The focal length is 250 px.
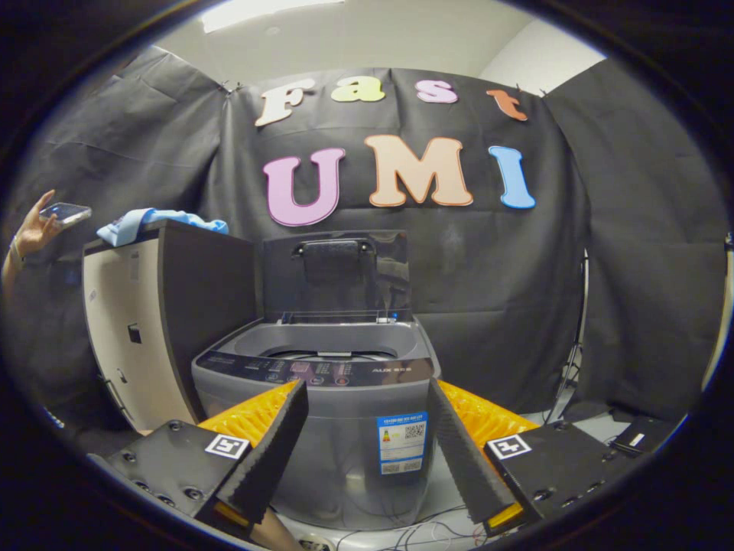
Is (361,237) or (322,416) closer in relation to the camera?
(322,416)

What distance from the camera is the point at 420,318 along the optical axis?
73.6cm

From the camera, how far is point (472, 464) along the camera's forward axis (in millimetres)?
56

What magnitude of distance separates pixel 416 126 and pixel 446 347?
865mm

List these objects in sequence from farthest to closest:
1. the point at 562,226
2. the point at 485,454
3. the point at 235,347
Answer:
the point at 562,226 > the point at 235,347 > the point at 485,454

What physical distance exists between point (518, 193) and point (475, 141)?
26.0cm

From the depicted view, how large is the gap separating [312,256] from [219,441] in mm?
509

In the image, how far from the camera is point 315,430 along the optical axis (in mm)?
272

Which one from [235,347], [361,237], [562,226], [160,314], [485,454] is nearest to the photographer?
[485,454]

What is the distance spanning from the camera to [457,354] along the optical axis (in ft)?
2.40

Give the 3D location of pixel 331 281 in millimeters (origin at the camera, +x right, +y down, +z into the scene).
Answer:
(-80, 14, 557)

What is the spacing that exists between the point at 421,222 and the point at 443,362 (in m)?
0.51

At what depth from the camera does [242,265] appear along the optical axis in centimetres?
53.0

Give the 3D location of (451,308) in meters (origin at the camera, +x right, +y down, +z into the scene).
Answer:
(0.258, 0.116, 0.731)

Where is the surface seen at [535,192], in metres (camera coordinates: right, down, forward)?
(0.599, -0.351, 0.705)

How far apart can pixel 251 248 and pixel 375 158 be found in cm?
48.9

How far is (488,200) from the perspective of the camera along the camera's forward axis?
0.72 m

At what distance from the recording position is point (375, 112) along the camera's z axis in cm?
73.8

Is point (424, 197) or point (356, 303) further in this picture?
point (424, 197)

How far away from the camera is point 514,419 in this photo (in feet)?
0.26

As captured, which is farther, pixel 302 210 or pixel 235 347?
pixel 302 210

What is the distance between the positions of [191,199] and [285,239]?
20.81 inches

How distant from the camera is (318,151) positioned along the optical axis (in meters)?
0.75
